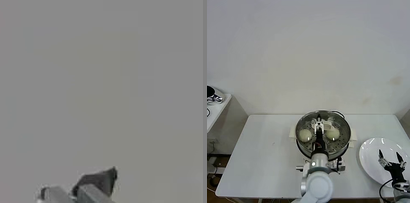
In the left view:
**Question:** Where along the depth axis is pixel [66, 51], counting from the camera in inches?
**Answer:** approx. 21.1 inches

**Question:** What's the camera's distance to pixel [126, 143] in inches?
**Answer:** approx. 21.5 inches

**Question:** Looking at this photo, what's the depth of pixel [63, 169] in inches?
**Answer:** approx. 22.4 inches

